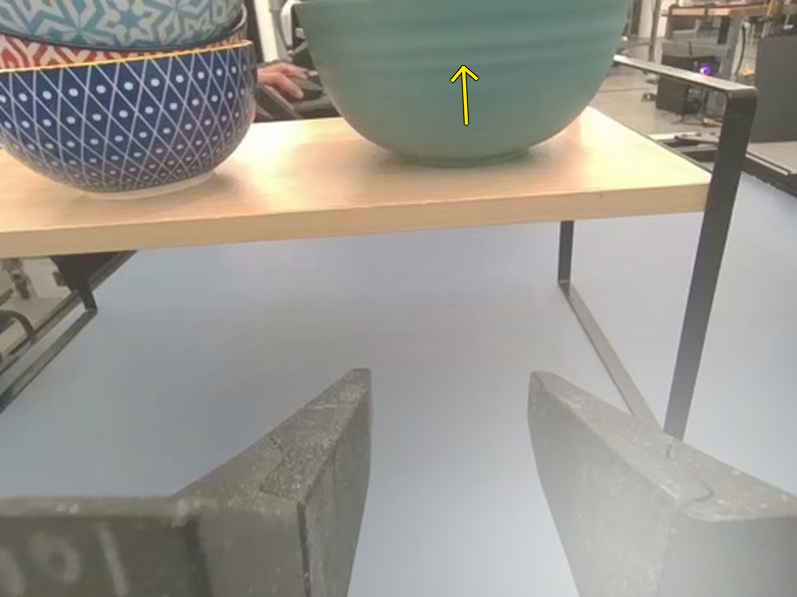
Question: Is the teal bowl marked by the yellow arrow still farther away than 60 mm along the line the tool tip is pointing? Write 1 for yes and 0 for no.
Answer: 1

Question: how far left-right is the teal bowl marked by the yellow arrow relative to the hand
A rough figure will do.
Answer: 16 mm right.

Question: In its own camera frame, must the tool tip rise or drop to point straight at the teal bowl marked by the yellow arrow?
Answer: Up.

